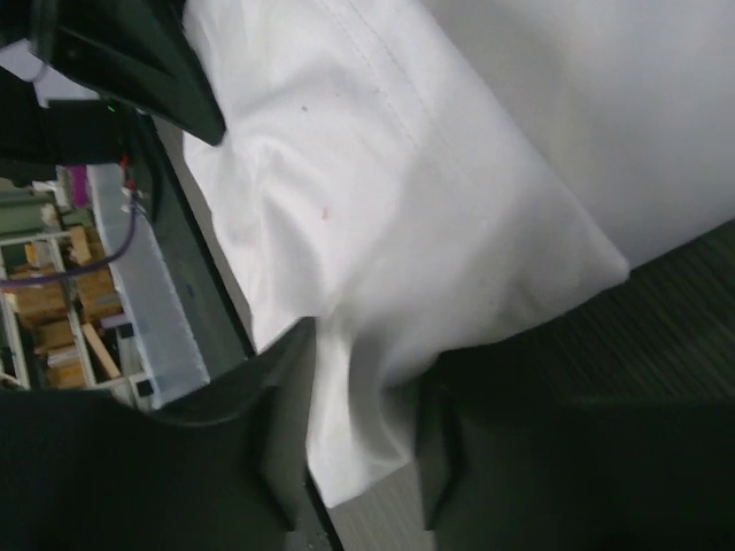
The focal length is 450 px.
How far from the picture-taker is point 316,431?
15.5 cm

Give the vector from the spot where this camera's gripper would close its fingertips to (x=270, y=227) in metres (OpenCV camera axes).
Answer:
(-0.031, -0.034, 0.004)

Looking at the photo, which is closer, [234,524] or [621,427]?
[621,427]

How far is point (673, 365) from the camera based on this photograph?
9.0cm

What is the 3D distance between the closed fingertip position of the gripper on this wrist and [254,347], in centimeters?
16.9

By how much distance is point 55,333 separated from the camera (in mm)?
3516

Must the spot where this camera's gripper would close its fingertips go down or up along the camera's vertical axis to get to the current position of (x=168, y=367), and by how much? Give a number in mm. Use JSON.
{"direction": "down", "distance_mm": 104}

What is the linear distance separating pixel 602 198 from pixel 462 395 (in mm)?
46

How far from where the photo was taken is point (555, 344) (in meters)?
0.111

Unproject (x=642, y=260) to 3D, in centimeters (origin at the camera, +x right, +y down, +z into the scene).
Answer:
(5.4, -0.3, 8.8)

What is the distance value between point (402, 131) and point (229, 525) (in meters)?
0.084

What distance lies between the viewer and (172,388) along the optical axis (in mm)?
594

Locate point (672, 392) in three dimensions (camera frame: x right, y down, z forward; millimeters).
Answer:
(62, 24, 91)

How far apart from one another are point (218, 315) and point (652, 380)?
12.09 inches

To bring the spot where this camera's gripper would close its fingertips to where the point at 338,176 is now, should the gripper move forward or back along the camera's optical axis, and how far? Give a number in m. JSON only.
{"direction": "back", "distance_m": 0.024}

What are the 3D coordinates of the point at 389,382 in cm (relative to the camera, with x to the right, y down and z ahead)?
(0.6, 2.9, 12.0)

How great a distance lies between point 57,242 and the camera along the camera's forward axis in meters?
4.000

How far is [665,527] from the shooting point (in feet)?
0.095

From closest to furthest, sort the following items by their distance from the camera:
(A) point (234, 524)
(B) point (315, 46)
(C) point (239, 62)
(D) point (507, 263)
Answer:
1. (A) point (234, 524)
2. (D) point (507, 263)
3. (B) point (315, 46)
4. (C) point (239, 62)

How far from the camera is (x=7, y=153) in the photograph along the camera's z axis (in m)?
0.364

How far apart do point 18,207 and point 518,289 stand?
5265 millimetres

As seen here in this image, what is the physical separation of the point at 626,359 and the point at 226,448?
0.281 feet

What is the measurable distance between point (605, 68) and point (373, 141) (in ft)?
0.169

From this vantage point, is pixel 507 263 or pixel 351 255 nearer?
pixel 507 263

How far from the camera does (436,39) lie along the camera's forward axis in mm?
93

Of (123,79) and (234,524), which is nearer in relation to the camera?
(234,524)

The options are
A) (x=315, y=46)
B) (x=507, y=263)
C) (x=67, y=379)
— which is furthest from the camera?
(x=67, y=379)
